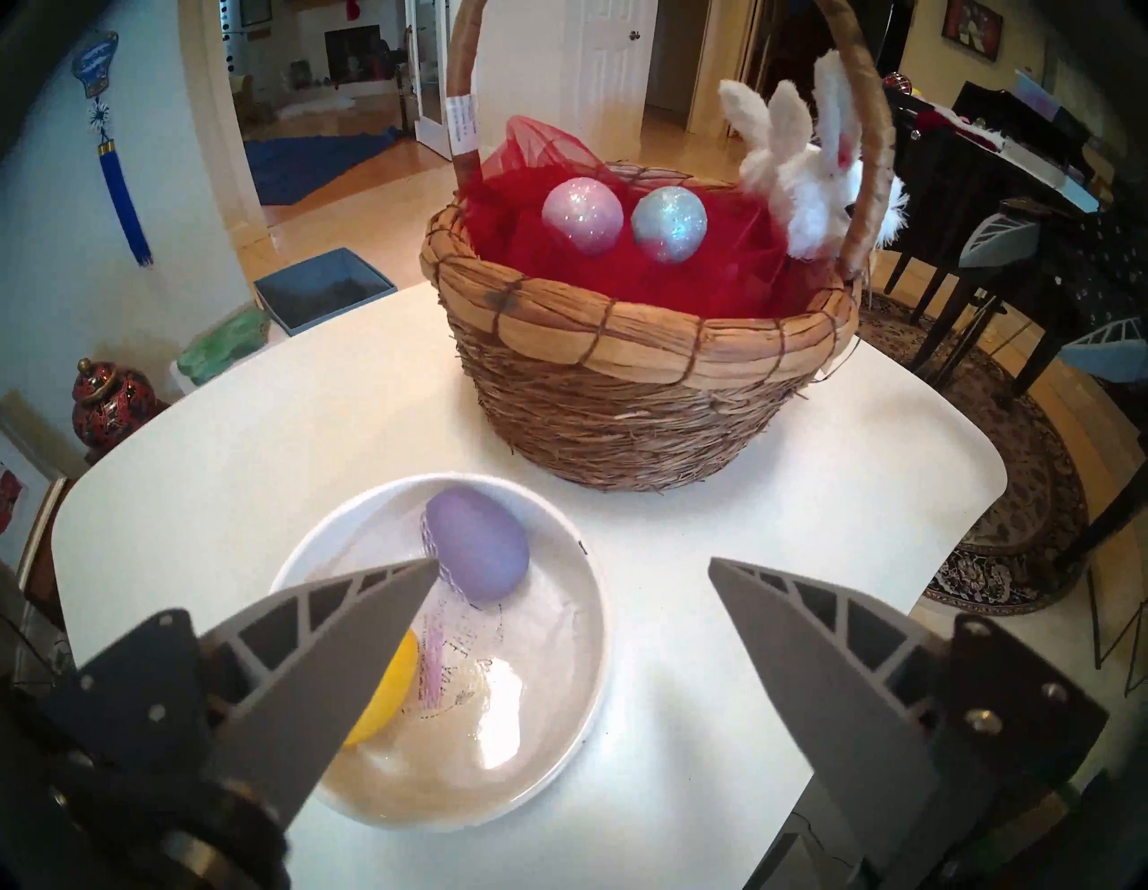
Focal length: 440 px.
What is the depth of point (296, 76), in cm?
351.4
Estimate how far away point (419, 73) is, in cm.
289.8
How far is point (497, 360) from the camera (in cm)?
20.6
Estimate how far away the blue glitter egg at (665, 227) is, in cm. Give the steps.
True size: about 4.0 cm
Edges: (643, 250), (697, 196)
Size in pixels = sqrt((697 - 643)^2 + (250 - 196)^2) = 76 px
Depth = focal length * true size / size in pixels = 440 * 4.0 / 76 = 23.2 cm
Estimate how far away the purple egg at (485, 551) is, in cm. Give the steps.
True size: about 5.5 cm
Edges: (431, 497), (520, 586)
Size in pixels = sqrt((520 - 431)^2 + (586 - 497)^2) = 126 px
Depth = focal length * true size / size in pixels = 440 * 5.5 / 126 = 19.2 cm
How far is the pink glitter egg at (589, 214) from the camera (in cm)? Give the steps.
True size: about 3.9 cm
Edges: (554, 188), (618, 236)
Size in pixels = sqrt((618 - 554)^2 + (236 - 188)^2) = 80 px
Depth = focal length * true size / size in pixels = 440 * 3.9 / 80 = 21.4 cm
